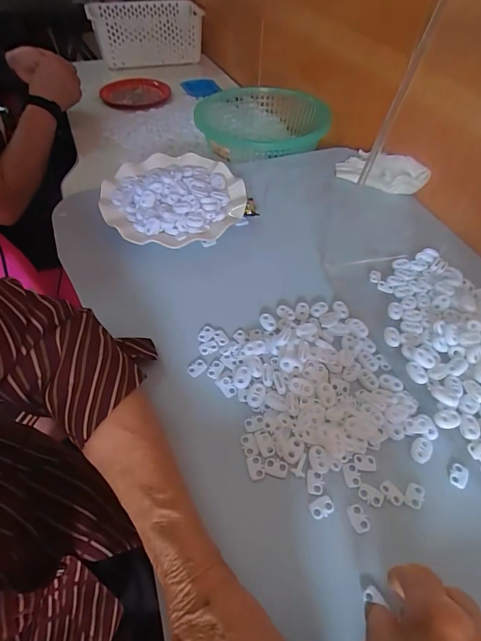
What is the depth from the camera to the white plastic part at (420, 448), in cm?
29.4
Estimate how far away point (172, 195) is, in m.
0.45
